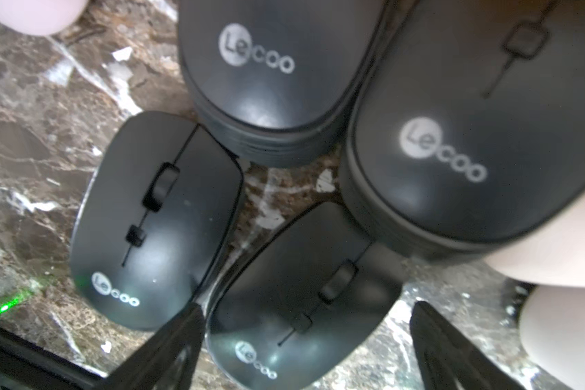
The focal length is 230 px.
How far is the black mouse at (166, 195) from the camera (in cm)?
9.1
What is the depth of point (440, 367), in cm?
8.1
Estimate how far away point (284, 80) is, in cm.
6.1
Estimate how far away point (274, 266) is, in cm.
8.7
